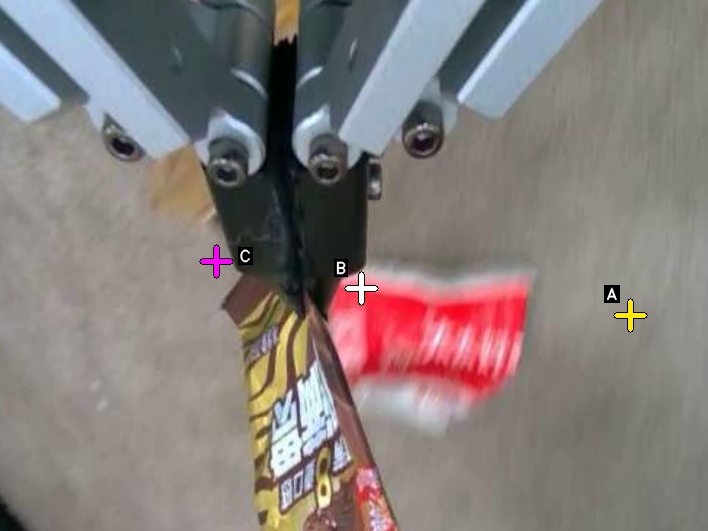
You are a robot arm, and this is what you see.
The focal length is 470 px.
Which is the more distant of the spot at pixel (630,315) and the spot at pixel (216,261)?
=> The spot at pixel (216,261)
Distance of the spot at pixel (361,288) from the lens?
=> Around 37.3 cm
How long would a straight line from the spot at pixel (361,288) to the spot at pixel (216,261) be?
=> Around 14.3 cm
